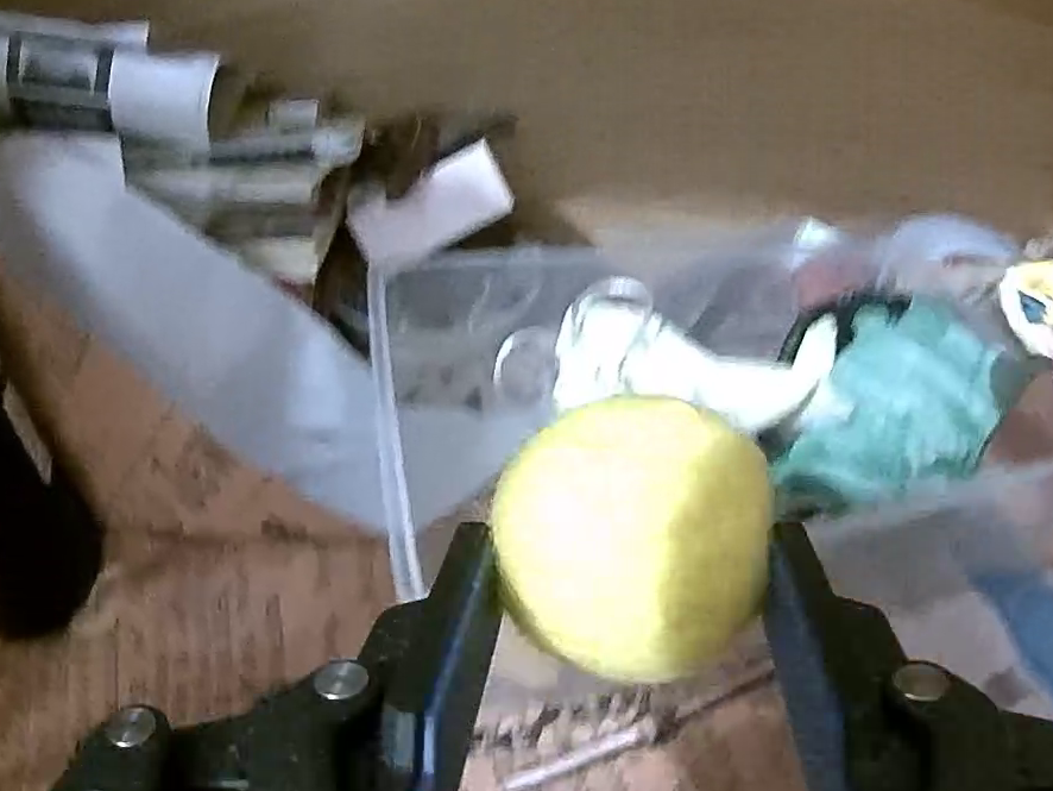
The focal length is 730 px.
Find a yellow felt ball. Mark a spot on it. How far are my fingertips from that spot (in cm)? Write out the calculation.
Where the fingertips would meet: at (631, 549), depth ≈ 13.1 cm
Yellow felt ball: at (630, 521), depth ≈ 9.7 cm
Forward = object depth - fingertip depth = 9.7 - 13.1 = -3.4 cm
Right of the fingertips ≈ 0.0 cm
Down from the fingertips ≈ -1.3 cm
Straight-line distance = √(forward² + right² + down²) = √((-3.4)² + 0.0² + (-1.3)²) = 3.6 cm
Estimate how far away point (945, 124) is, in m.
0.44
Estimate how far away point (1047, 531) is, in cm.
26.6
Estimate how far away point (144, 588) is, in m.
0.21
